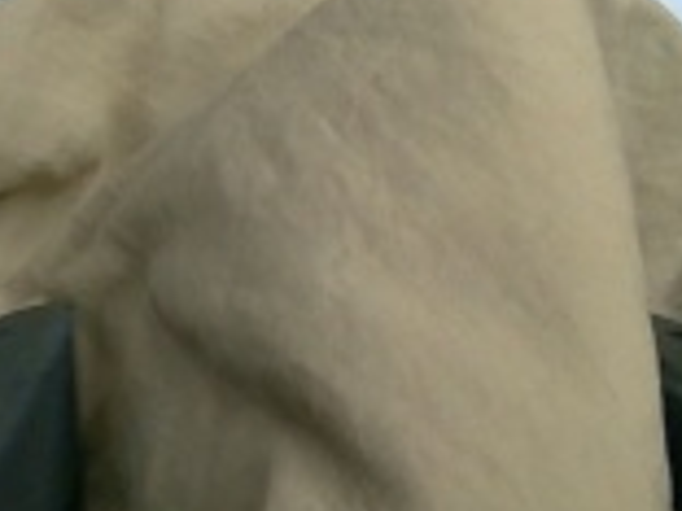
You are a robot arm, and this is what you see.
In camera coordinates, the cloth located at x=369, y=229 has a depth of 8.4 cm.
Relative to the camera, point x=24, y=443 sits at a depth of 7.7 cm.
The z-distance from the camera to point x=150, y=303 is 9.4 cm.
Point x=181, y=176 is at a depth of 9.4 cm.
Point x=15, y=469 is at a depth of 7.5 cm.
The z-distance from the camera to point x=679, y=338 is 9.8 cm.
